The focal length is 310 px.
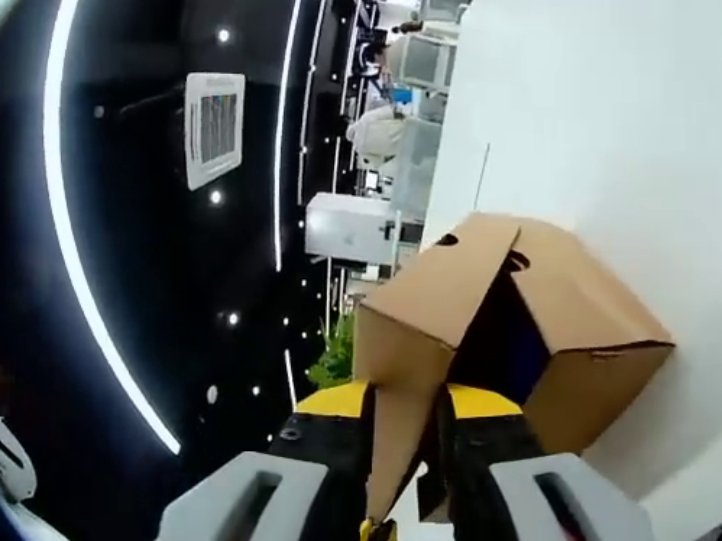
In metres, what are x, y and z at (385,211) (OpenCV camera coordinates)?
(0.472, -1.133, 5.795)

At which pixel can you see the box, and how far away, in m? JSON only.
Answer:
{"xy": [589, 314], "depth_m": 0.107}

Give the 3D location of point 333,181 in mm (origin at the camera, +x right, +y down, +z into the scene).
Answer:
(-614, -1908, 6355)

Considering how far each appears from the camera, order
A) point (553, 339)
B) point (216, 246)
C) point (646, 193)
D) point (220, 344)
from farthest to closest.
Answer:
point (220, 344)
point (216, 246)
point (646, 193)
point (553, 339)

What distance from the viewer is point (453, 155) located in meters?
0.79

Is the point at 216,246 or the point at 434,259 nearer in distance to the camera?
the point at 434,259

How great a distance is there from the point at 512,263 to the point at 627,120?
14.8 centimetres

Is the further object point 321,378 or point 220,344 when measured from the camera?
point 220,344

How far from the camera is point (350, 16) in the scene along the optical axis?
475.5 centimetres

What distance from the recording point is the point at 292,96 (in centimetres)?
429.7

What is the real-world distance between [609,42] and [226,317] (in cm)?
410.0

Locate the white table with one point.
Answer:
[674,112]

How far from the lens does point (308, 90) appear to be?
4723 millimetres

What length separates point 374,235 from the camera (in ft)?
19.35

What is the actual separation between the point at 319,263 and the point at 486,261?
6.38 metres

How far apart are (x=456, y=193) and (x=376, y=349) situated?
68.7 centimetres

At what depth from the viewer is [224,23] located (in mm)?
2097

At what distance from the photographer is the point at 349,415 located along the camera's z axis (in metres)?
0.09

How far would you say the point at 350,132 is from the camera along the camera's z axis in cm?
266.7
